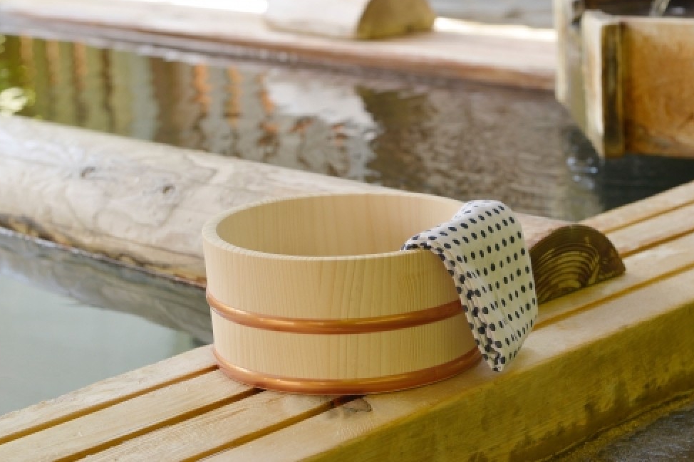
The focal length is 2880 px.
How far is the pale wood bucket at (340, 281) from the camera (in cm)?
260.2
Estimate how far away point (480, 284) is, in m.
2.626
